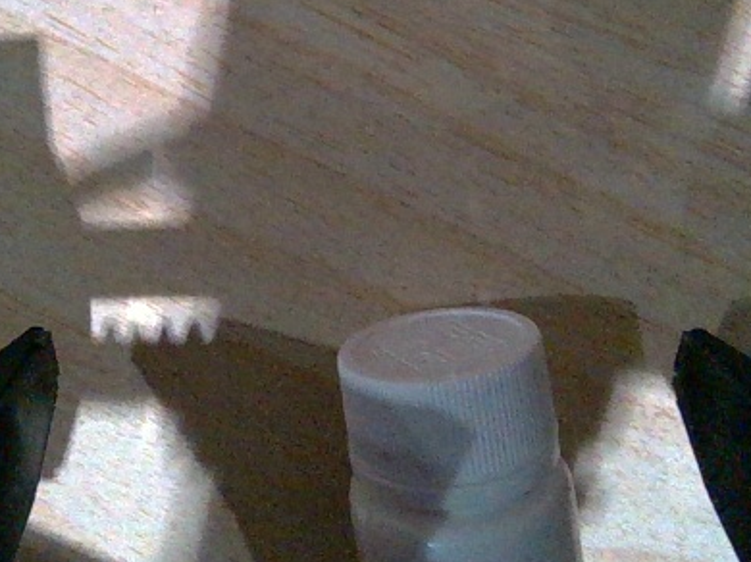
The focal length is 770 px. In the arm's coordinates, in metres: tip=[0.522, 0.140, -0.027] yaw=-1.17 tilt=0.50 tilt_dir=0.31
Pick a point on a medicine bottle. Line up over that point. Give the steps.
Medicine bottle: at (465, 522)
Where the gripper would land: (356, 349)
Offset right in the picture ≈ 0.012 m
Offset up in the picture ≈ -0.019 m
Picture right, in the arm's axes = (cos(yaw), sin(yaw)) = (cos(-1.17), sin(-1.17)) = (0.390, -0.921)
Picture up, in the arm's axes = (-sin(yaw), cos(yaw)) = (0.921, 0.390)
Move = offset right × picture right + offset up × picture up = 0.012 × (0.390, -0.921) + (-0.019) × (0.921, 0.390) = (-0.013, -0.018) m
Goal = tip + move = (0.522, 0.140) + (-0.013, -0.018) = (0.509, 0.122) m
Distance to move = √((-0.013)² + (-0.018)²) = 0.022 m
Lined up before the move (within 0.02 m)? 0.022 ≥ 0.02, so no
